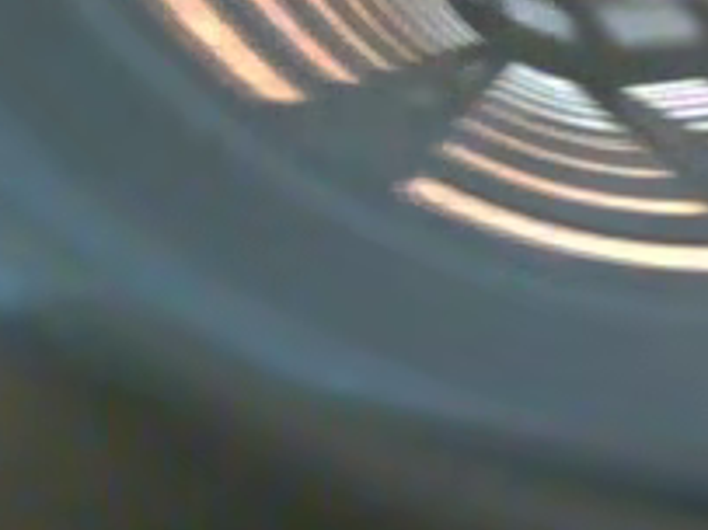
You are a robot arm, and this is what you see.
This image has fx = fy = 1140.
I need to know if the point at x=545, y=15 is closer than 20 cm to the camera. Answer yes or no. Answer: No
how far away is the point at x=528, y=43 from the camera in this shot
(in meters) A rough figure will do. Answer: 0.28 m
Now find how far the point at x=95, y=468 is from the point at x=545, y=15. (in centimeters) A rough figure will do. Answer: 24 cm
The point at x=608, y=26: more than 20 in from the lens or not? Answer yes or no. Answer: No
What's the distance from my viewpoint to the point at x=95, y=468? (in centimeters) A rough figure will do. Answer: 5 cm
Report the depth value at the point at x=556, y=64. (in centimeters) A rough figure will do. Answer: 28 cm
